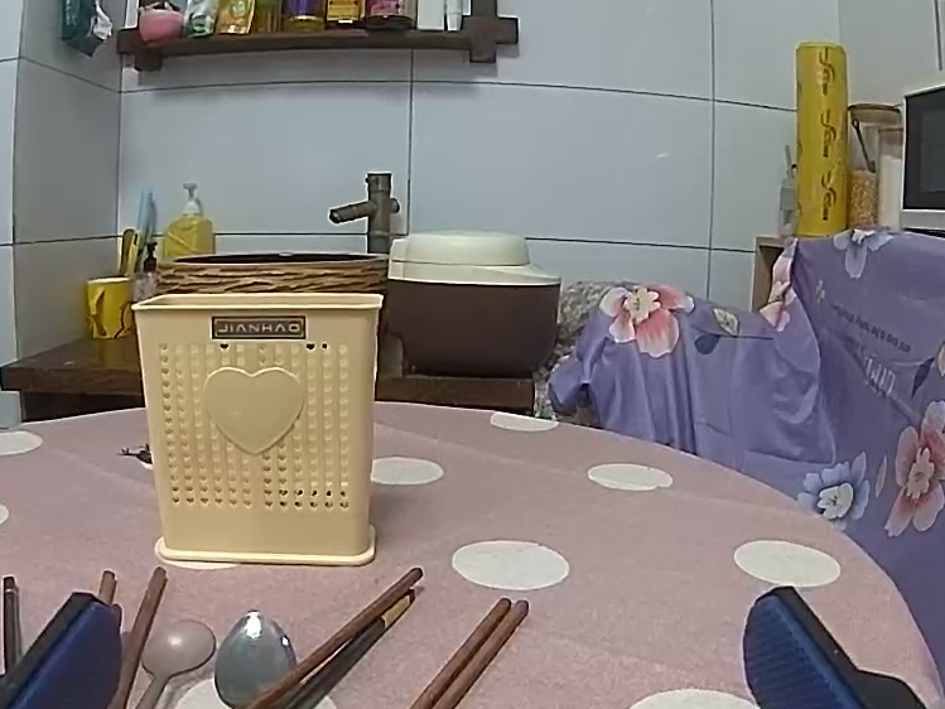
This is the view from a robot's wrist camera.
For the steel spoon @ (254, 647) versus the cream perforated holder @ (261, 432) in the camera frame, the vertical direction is down.
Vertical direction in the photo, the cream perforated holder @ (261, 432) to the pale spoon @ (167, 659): down.
